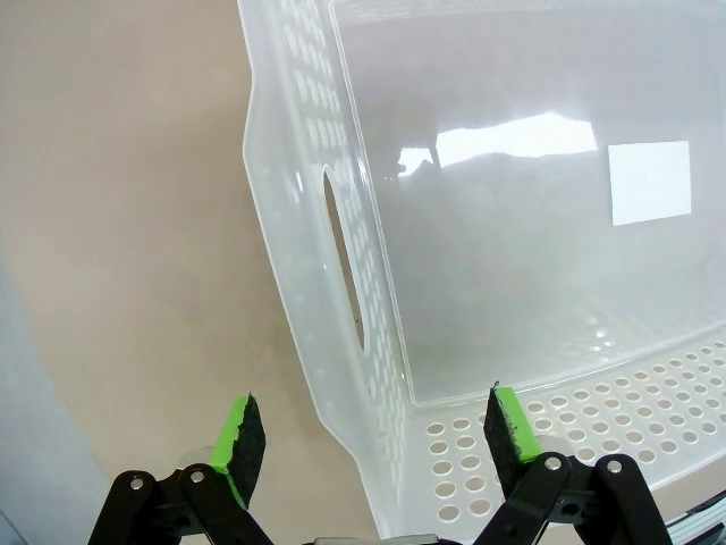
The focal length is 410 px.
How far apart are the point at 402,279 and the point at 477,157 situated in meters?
0.059

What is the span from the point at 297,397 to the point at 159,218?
0.107 meters

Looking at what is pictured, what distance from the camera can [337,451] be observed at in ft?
0.667

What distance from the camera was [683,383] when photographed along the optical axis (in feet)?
0.505

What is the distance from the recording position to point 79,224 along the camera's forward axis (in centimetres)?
16.8

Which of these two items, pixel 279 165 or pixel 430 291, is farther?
pixel 430 291

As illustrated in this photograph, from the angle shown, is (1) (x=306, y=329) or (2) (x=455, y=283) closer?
(1) (x=306, y=329)

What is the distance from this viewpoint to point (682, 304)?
0.169m

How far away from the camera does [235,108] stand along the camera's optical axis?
150mm

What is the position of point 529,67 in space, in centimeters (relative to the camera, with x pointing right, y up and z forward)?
(6.6, 8.4, 13.9)

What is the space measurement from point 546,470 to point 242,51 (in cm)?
17.5

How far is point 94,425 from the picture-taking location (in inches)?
8.32

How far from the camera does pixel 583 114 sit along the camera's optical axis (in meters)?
0.144

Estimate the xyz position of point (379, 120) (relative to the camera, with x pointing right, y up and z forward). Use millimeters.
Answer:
(6, 60, 150)

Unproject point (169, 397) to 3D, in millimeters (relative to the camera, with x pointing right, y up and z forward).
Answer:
(-104, -64, 199)

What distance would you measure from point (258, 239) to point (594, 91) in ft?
0.513

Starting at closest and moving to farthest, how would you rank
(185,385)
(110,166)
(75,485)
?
(110,166) < (185,385) < (75,485)

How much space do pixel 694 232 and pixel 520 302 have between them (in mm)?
103

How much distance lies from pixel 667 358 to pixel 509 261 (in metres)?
0.112

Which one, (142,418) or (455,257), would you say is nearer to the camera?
(455,257)

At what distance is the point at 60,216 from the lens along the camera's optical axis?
6.59 inches

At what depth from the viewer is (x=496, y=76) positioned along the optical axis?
5.58 inches

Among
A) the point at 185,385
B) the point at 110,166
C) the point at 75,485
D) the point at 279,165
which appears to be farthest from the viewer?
the point at 75,485
